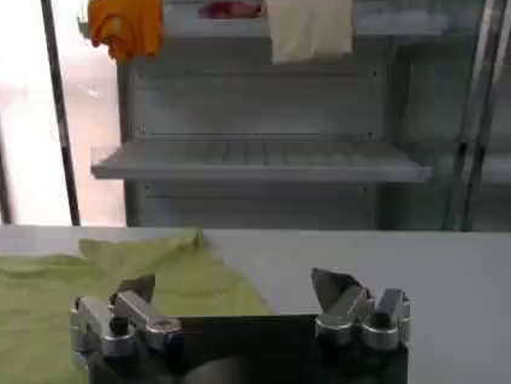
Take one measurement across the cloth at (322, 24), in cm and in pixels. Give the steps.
Real size ≈ 19.1 cm
Opposite edges: (270, 29), (351, 22)
Size in pixels = √((351 - 270)² + (29 - 22)²) = 81 px
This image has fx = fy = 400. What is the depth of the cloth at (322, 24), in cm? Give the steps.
Distance = focal length · real size / size in pixels = 400 · 19.1 / 81 = 94.3 cm
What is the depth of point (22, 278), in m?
0.423
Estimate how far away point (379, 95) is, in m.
1.327
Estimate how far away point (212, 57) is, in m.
1.320
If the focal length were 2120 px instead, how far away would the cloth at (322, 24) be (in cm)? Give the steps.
Distance = focal length · real size / size in pixels = 2120 · 19.1 / 81 = 499.9 cm
